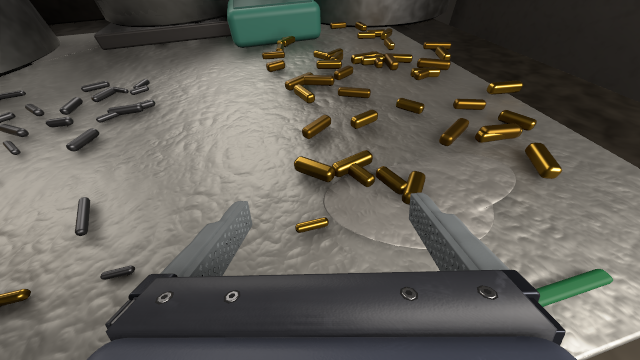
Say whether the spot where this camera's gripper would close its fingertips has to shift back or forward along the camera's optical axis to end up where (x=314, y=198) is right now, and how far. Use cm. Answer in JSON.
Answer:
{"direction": "forward", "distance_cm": 23.5}

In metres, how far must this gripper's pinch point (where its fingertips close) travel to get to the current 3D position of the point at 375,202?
0.231

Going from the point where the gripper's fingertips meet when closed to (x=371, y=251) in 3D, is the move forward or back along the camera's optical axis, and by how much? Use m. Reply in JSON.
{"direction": "forward", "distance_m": 0.165}

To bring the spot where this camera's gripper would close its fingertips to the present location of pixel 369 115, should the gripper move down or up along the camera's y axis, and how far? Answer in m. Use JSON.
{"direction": "up", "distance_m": 0.164}

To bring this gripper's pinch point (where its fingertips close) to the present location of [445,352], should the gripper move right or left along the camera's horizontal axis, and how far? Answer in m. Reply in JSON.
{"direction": "right", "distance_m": 0.021}

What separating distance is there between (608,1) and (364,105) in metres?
2.205

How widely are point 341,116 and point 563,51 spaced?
2339mm

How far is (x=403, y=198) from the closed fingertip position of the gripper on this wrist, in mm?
241

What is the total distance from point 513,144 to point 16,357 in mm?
810

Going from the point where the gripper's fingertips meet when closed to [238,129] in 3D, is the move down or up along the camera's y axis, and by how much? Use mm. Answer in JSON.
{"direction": "up", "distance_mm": 140}

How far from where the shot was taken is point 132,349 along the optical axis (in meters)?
0.055

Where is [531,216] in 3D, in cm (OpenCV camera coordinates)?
(32.5, 5.6, 35.8)

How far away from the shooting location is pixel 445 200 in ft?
1.216

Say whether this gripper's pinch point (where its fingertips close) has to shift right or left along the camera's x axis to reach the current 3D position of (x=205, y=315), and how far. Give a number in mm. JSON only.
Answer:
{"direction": "left", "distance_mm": 36}

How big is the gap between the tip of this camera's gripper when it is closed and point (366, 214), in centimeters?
21.4

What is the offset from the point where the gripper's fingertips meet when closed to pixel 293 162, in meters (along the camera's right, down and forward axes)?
(-0.058, -0.056, 0.299)

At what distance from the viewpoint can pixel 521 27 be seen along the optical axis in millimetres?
2031

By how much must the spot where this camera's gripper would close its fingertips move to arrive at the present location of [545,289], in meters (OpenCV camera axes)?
(0.260, 0.108, 0.111)

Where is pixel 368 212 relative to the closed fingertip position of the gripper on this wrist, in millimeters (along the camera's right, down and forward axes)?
(70, 30, 202)

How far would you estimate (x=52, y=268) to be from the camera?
32.7 centimetres
